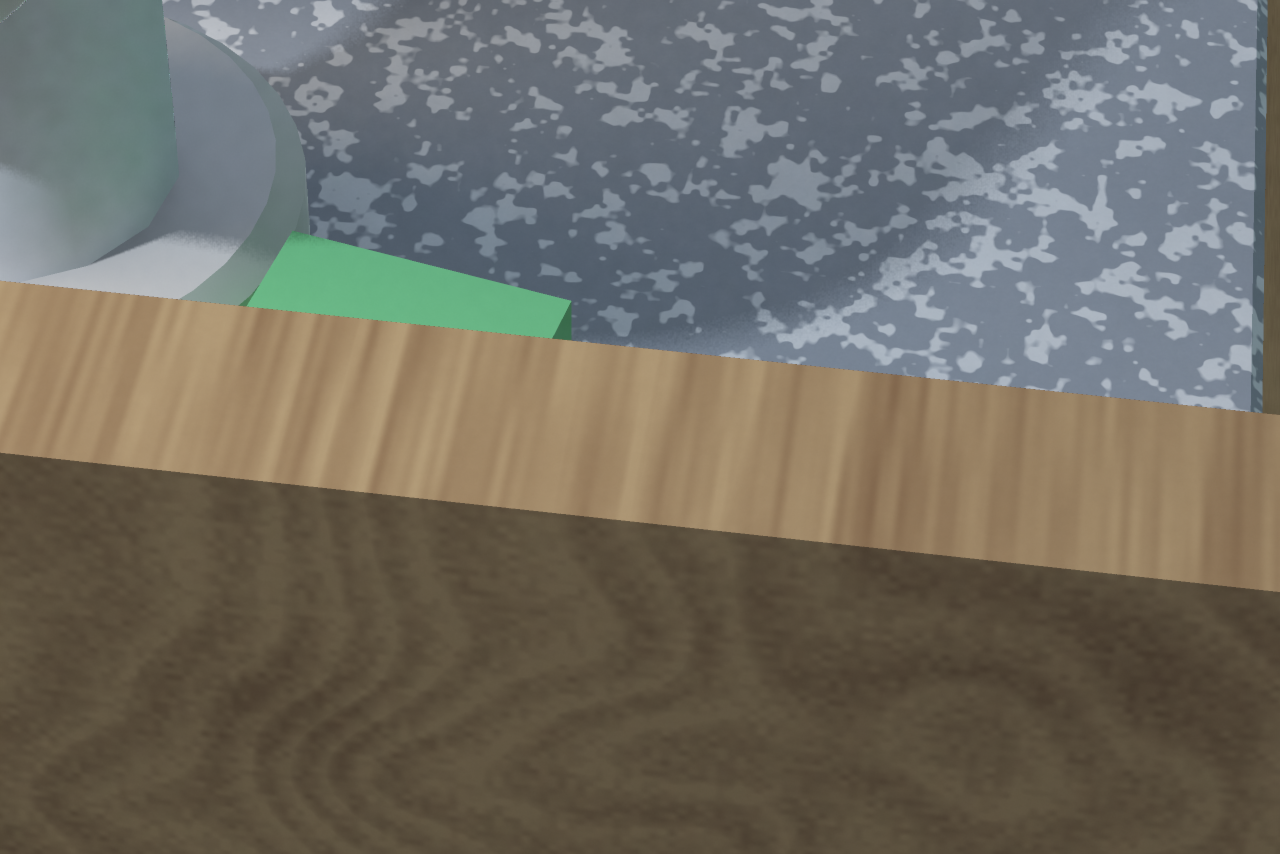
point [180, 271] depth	48.7 centimetres
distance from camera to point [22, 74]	46.0 centimetres
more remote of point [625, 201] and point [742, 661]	point [625, 201]
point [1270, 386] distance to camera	165.9 centimetres
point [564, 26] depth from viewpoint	58.0 centimetres
